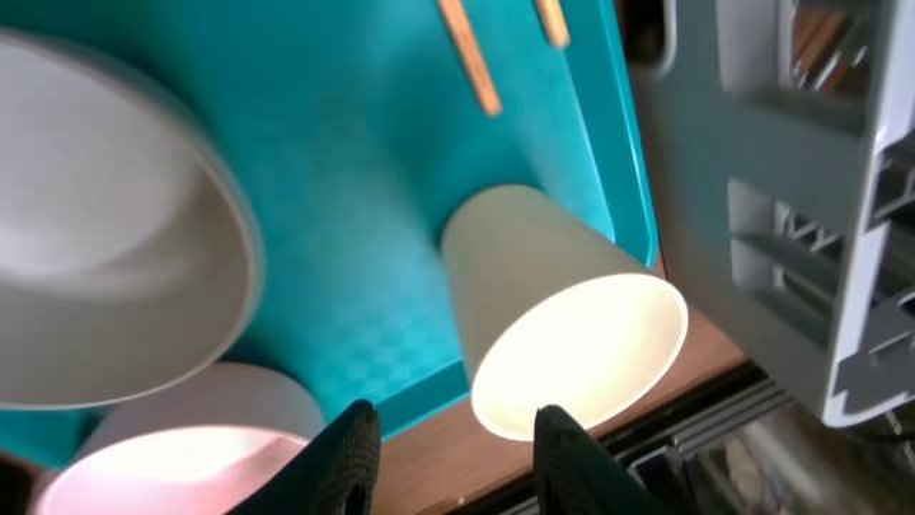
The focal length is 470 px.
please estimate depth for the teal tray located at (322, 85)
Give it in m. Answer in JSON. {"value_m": 0.16}
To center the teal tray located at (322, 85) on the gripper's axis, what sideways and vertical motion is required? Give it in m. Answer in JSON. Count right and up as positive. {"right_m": -0.05, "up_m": 0.06}
